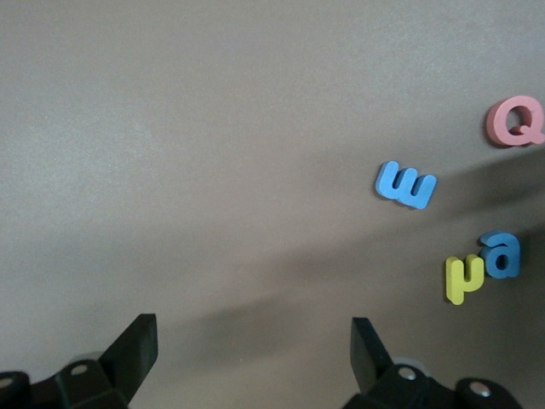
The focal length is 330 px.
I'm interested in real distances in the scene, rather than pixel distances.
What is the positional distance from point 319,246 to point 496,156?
13.7 cm

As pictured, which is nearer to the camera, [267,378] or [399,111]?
[399,111]

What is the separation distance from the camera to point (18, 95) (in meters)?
0.216

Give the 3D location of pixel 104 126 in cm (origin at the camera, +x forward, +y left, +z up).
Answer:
(22.0, 11.5, 5.5)

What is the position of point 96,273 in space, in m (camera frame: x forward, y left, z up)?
(0.237, 0.129, -0.047)

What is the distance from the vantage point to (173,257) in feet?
0.773

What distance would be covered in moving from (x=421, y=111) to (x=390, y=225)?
0.080 meters

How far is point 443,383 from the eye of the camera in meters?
0.255

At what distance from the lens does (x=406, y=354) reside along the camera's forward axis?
0.821ft

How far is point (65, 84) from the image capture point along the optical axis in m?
0.215

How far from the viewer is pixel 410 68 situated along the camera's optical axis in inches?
8.53

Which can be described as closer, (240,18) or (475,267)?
(240,18)

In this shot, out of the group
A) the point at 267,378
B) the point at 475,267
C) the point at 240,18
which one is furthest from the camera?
the point at 267,378

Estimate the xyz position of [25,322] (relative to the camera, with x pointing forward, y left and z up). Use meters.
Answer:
(0.242, 0.184, -0.085)

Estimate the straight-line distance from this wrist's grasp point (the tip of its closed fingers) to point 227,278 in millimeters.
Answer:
79

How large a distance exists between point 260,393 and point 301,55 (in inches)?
9.76

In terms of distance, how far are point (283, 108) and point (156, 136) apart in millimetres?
88

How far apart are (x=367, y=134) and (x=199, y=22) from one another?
13.1 cm

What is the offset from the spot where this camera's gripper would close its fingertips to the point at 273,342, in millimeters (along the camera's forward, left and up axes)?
(83, -9, -38)

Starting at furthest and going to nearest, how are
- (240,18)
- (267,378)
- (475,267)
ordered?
(267,378)
(475,267)
(240,18)

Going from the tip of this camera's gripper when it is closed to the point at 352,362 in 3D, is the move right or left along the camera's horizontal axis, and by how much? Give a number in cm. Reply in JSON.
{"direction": "right", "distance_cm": 4.4}

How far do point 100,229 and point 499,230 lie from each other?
285mm

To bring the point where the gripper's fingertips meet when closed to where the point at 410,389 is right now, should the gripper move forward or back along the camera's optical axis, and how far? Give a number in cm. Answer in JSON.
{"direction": "back", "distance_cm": 6.8}

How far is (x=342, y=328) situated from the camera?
0.246m

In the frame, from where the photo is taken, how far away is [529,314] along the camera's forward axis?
0.246 meters

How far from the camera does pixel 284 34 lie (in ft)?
0.696
